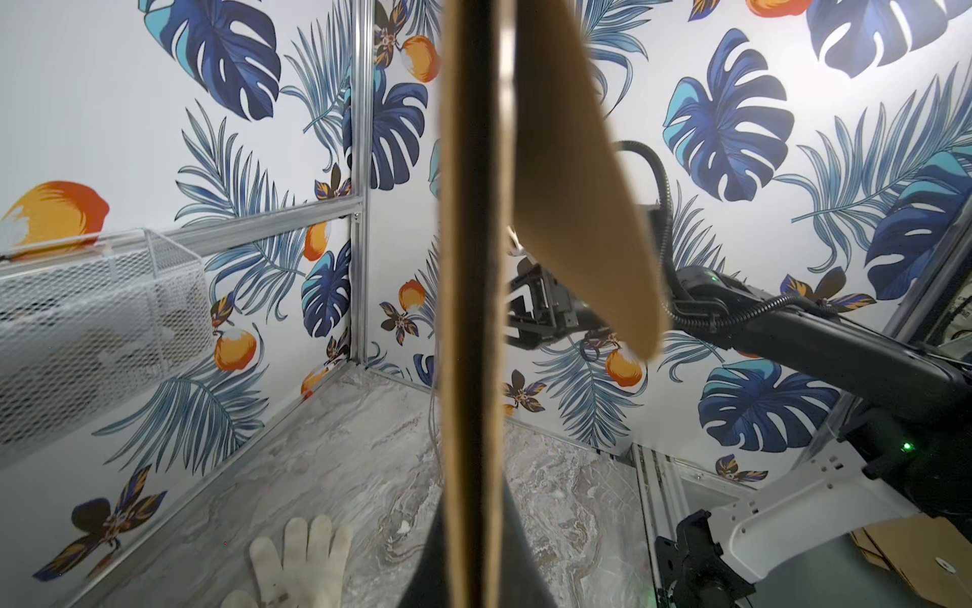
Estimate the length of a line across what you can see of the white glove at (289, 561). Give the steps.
True size ≈ 12.6 cm
Opposite edges: (252, 561), (346, 561)
Apparent size = 346 - 252 = 94 px
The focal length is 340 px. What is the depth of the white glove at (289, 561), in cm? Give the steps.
Depth = focal length * true size / apparent size = 340 * 12.6 / 94 = 45.6 cm
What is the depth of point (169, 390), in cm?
48.1
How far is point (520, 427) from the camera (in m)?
0.787
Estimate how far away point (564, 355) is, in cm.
78.0
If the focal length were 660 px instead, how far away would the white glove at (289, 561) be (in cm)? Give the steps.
Depth = focal length * true size / apparent size = 660 * 12.6 / 94 = 88.5 cm
